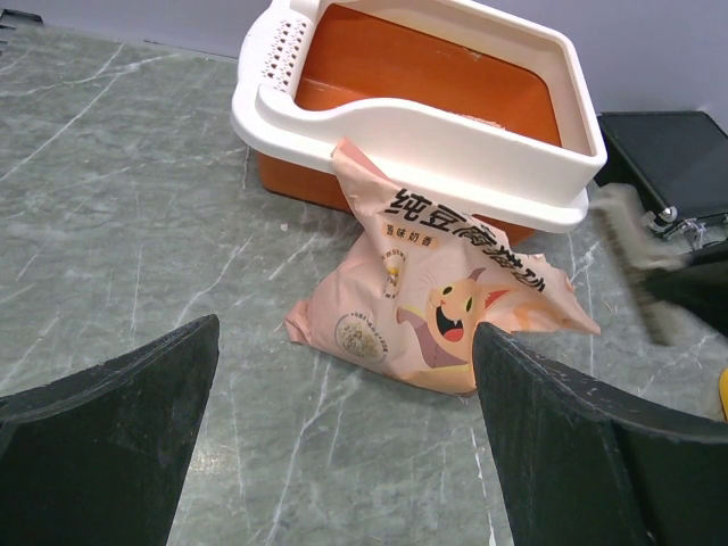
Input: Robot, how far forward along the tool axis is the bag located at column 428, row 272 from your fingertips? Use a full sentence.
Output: Along where the gripper points, the separation between its tips and the bag is 147 millimeters.
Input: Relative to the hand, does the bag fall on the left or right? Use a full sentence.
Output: The bag lies to the gripper's right.
